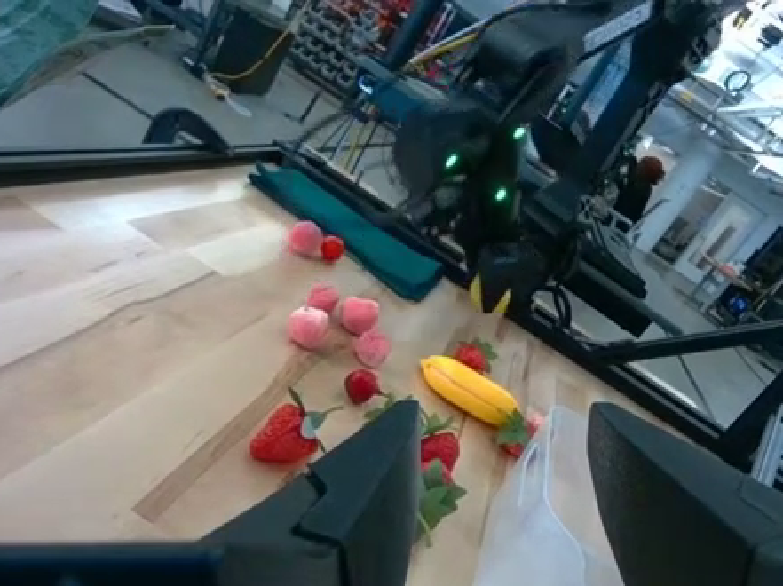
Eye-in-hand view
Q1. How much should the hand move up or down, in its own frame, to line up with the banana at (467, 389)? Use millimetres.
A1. 127 down

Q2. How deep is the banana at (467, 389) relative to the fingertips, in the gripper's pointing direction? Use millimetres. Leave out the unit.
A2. 273

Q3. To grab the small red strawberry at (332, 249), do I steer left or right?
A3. left

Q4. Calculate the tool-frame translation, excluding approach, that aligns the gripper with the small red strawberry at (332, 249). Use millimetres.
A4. 112 to the left, 48 down

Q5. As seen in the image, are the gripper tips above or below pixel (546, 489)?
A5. above

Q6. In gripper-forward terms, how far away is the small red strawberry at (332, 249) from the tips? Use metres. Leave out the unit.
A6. 0.374

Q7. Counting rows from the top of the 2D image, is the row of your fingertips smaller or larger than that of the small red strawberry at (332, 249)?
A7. larger

